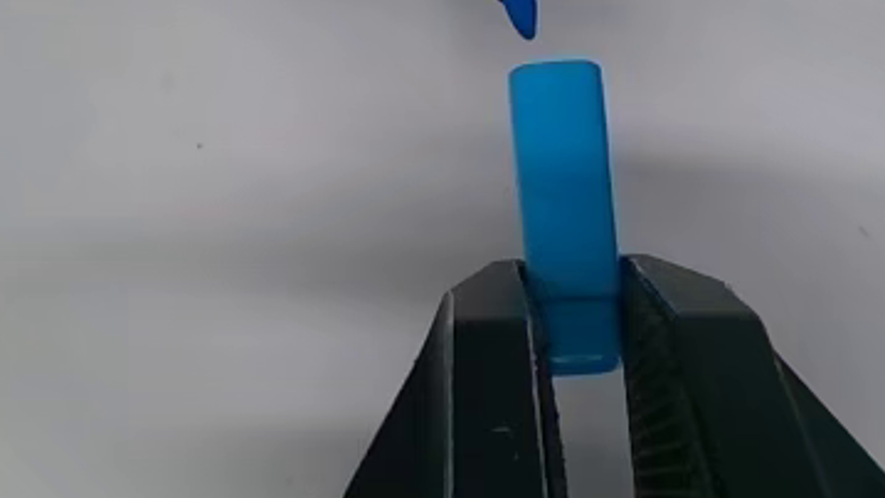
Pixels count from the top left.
Prompt: What is the longest dimension of the cap? Roughly is fine. Tell me briefly.
Response: Roughly 32 mm.

Prompt: Looking at this photo, what's the depth of the cap? Roughly is fine. Tell me briefly.
Response: 99 mm from the camera.

